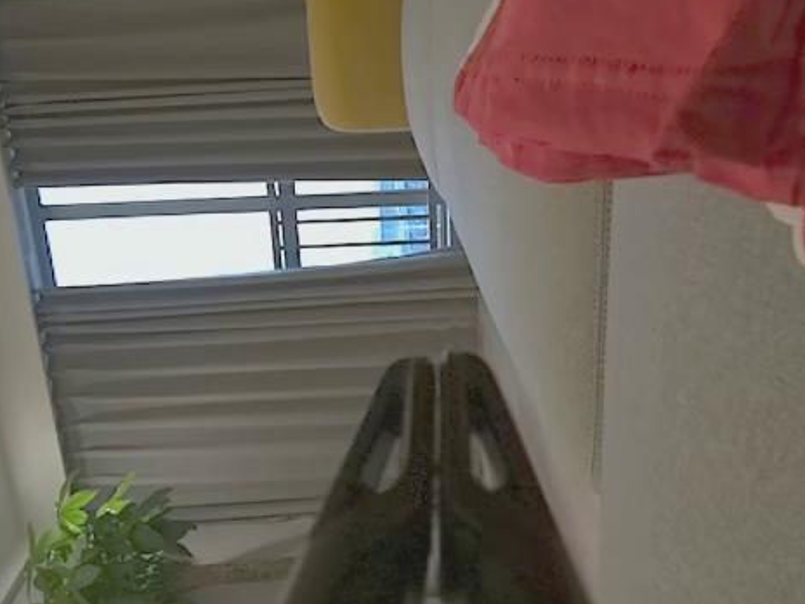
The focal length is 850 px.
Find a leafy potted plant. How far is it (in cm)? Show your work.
Pixel: (106, 559)
Edges: (31, 591), (182, 580)
Apparent size = √((182 − 31)² + (591 − 580)²) = 151 px
Physical size ≈ 58.1 cm
Distance = focal length × physical size ÷ apparent size = 850 × 58.1 ÷ 151 = 327.1 cm
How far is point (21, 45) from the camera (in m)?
3.508
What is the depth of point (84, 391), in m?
4.054
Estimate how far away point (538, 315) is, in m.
0.693
